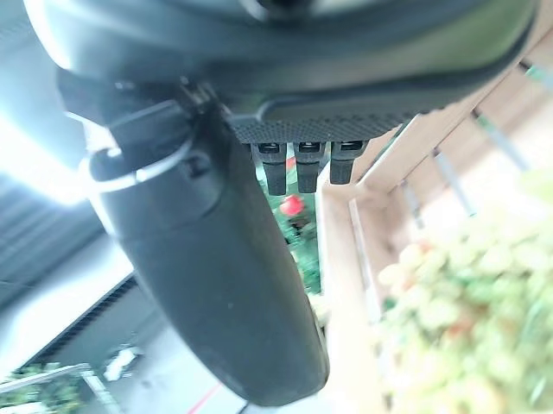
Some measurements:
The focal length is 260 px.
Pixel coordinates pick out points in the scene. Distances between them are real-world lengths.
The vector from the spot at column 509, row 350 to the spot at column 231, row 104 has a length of 8 inches.
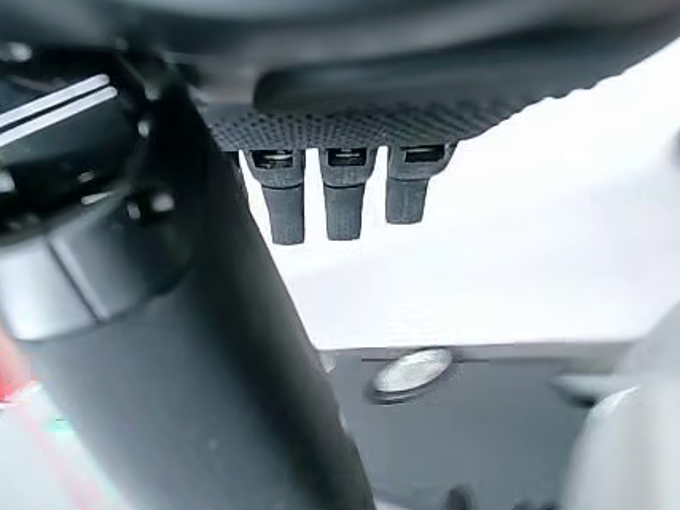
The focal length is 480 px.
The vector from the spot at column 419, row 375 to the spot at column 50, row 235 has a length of 39 inches.
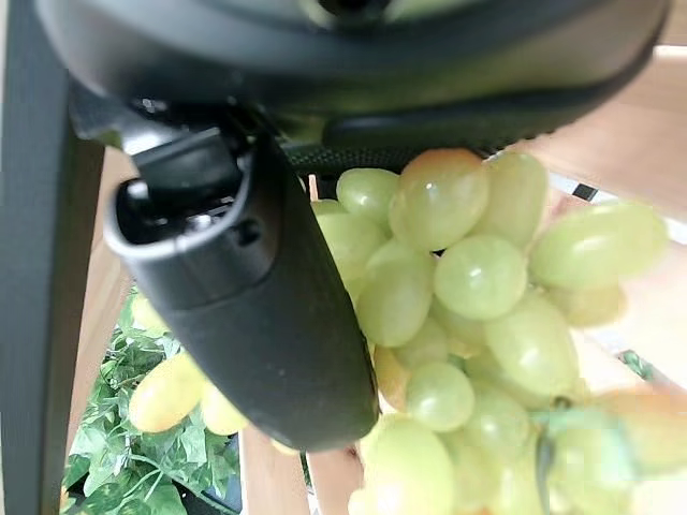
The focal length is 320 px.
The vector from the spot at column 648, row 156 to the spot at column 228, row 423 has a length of 9 inches.
